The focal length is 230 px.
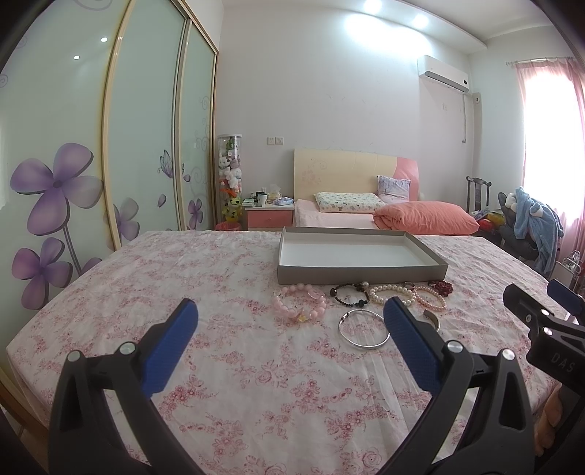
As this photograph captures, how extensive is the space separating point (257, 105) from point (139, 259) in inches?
87.78

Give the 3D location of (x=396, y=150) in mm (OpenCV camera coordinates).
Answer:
(1235, -1029, 2291)

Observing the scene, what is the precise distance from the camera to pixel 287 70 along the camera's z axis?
1957 millimetres

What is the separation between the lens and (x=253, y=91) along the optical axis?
2032 millimetres

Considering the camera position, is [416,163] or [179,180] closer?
[179,180]

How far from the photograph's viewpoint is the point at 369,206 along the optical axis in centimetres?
196.6

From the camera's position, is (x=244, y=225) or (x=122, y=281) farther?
(x=244, y=225)

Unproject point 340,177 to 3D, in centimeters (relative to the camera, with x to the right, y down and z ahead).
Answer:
(52.4, -65.4, 231.3)

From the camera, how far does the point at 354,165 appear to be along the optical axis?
2280 millimetres

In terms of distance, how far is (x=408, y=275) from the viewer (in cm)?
35.7

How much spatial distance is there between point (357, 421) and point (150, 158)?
58.62 inches

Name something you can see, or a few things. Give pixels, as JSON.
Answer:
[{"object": "open silver cuff", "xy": [431, 319]}]

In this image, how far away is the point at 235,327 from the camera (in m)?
0.264

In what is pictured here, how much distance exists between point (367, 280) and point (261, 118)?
228.1cm

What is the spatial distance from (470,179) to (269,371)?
291.1cm

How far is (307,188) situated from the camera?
7.669 feet

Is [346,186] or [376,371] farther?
[346,186]

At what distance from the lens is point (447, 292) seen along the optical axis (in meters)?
0.317
